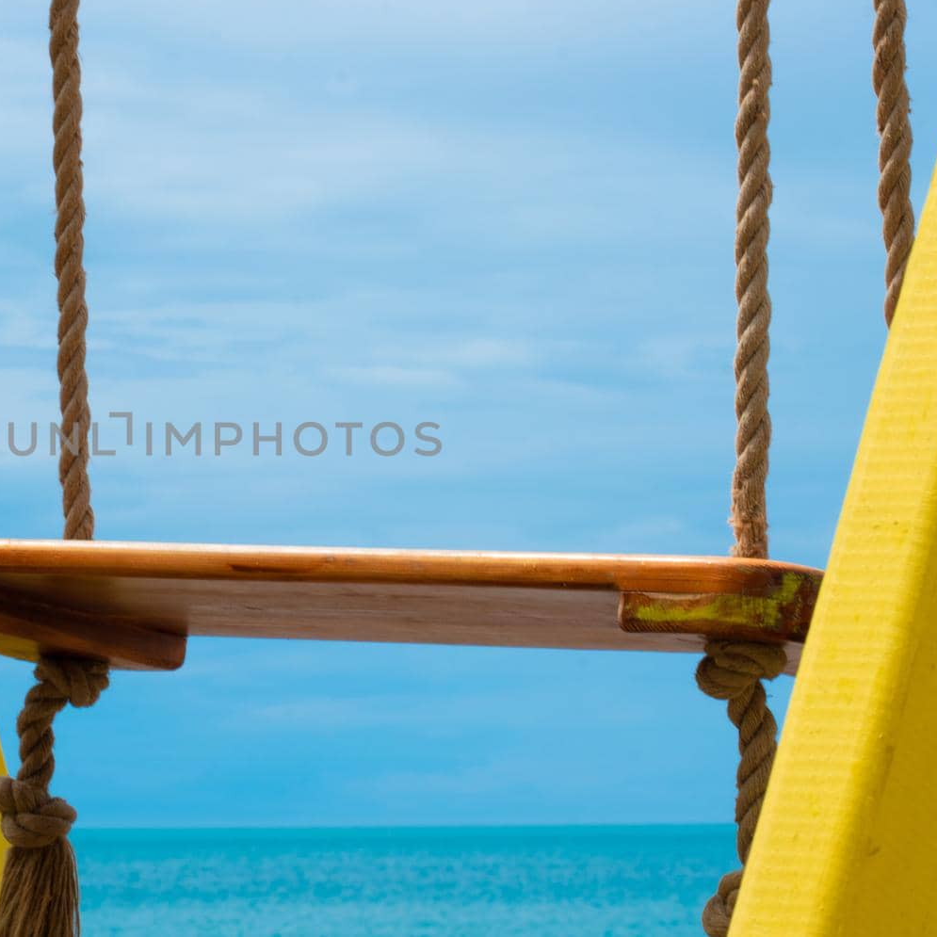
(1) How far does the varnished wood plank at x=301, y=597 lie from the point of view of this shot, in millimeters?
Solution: 1521 millimeters
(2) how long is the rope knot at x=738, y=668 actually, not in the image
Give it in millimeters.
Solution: 51 millimeters
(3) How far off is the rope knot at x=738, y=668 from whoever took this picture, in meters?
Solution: 1.453 meters
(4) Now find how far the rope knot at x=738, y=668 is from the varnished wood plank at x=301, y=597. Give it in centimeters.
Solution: 25.5 centimeters
